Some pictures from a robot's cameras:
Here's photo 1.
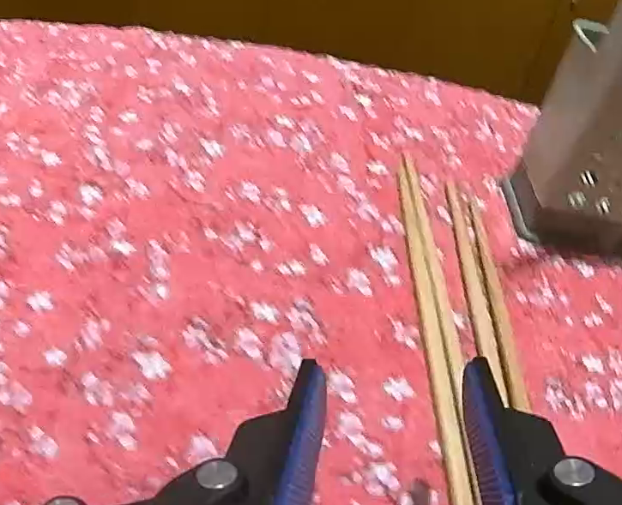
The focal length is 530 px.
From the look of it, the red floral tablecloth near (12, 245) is 0.21 meters from the camera.
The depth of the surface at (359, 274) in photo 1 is 0.23 meters.
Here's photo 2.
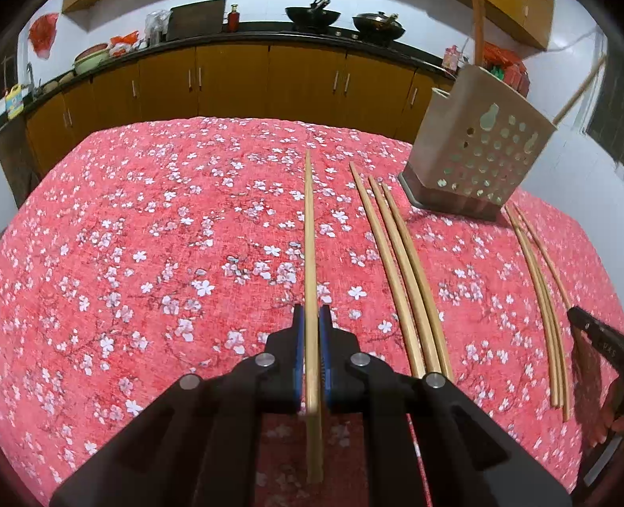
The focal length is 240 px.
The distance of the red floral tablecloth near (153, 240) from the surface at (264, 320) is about 0.10 meters.
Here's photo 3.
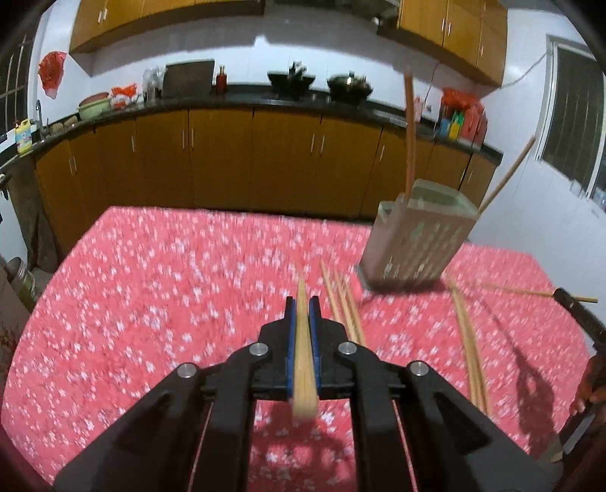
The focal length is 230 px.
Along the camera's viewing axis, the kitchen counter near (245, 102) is 1.05 meters out.
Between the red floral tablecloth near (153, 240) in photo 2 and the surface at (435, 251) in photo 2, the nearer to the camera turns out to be the red floral tablecloth near (153, 240) in photo 2.
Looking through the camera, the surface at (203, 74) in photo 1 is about 0.32 meters away.
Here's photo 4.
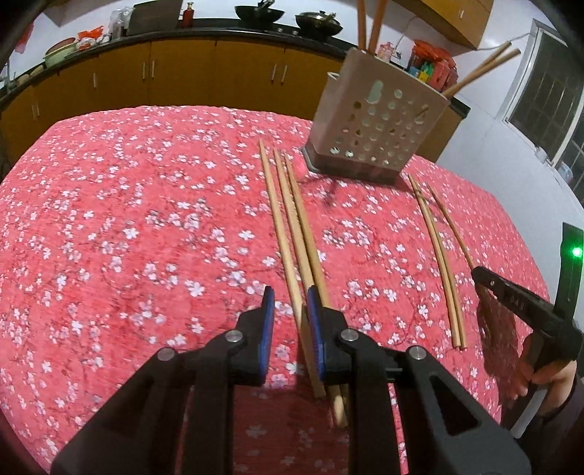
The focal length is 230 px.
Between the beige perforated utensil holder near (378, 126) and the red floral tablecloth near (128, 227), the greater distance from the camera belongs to the beige perforated utensil holder.
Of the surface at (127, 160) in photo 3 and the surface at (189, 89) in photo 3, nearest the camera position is the surface at (127, 160) in photo 3.
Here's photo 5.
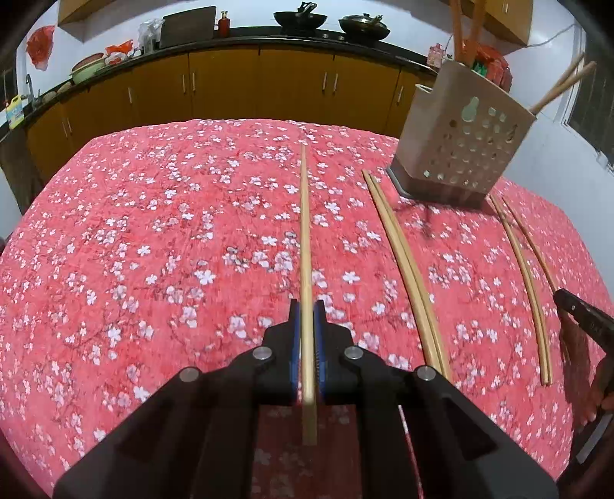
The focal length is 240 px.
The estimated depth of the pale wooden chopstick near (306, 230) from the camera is 0.16 meters.
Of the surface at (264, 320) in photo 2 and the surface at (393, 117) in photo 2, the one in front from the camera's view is the surface at (264, 320) in photo 2.
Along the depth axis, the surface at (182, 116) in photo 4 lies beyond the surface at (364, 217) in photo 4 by 0.04 meters.
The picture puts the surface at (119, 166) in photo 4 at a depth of 0.18 meters.
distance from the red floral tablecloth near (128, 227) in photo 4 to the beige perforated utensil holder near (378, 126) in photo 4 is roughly 0.25 meters
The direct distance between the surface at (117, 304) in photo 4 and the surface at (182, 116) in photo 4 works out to 0.27 meters.
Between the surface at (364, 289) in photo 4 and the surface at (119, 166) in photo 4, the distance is 0.26 meters.
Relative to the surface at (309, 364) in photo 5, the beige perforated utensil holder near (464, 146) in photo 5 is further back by 0.07 meters.
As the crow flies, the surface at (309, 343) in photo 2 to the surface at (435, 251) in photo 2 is 0.13 meters.
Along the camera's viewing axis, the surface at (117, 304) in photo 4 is 0.11 meters out.
